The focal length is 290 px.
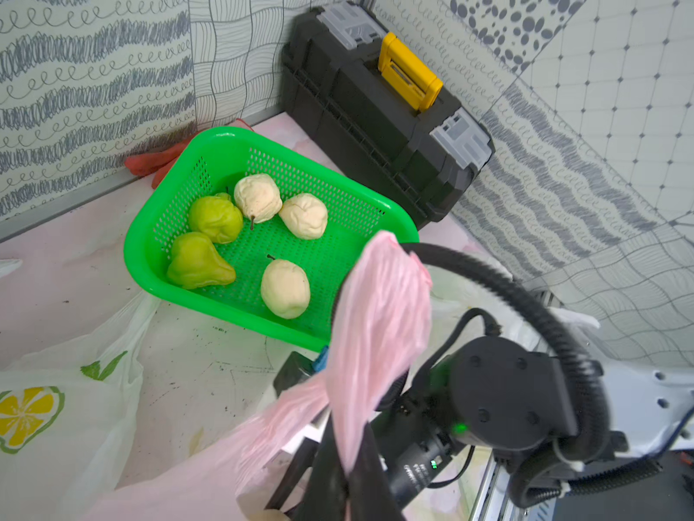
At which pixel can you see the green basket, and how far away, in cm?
(136, 253), 32.6 cm

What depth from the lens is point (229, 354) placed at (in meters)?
0.409

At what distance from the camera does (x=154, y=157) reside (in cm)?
45.0

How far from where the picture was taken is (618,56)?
431 millimetres

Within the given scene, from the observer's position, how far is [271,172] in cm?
48.0

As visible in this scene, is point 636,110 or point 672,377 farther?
point 636,110

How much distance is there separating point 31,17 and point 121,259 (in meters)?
0.252

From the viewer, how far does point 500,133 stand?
59.2 centimetres

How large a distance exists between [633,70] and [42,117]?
793mm

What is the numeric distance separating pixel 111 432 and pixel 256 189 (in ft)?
1.022

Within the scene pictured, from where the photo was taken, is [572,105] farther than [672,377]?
Yes

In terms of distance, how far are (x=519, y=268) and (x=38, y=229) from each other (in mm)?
916

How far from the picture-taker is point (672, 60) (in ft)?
1.321

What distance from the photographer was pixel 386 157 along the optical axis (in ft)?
1.692

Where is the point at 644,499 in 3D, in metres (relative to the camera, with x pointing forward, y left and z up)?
(0.577, -0.577, -0.432)

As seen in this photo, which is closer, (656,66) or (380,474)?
(380,474)

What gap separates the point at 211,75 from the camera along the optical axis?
18.16 inches

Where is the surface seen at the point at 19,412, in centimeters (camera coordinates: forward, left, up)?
(27.0, 29.9, -13.0)
